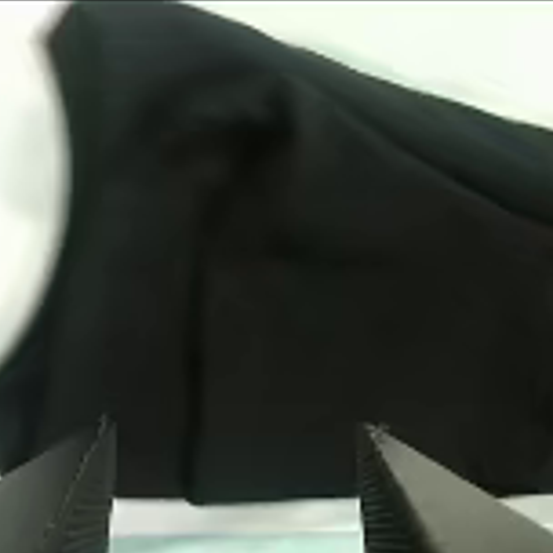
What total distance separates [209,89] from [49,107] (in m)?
0.059

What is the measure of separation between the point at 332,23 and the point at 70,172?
0.421 feet

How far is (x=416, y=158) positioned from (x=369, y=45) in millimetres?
51

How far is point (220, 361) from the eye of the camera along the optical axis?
340 mm

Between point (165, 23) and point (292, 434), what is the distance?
167 mm

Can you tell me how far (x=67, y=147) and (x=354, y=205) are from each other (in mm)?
117

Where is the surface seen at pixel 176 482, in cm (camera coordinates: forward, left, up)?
(33.3, 3.9, -7.9)

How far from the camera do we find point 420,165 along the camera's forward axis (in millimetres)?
374

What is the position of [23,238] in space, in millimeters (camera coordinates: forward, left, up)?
(307, 89, 14)

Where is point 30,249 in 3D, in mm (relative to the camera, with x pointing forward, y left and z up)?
(309, 87, 10)

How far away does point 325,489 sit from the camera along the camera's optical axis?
1.188ft

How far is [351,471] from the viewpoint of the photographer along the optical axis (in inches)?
14.42

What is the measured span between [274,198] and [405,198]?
0.061 meters

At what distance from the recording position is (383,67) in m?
0.377

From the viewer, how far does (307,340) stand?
14.04 inches

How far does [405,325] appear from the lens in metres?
0.378

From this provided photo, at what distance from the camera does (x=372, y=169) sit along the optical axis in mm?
363

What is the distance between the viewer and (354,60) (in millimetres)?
370
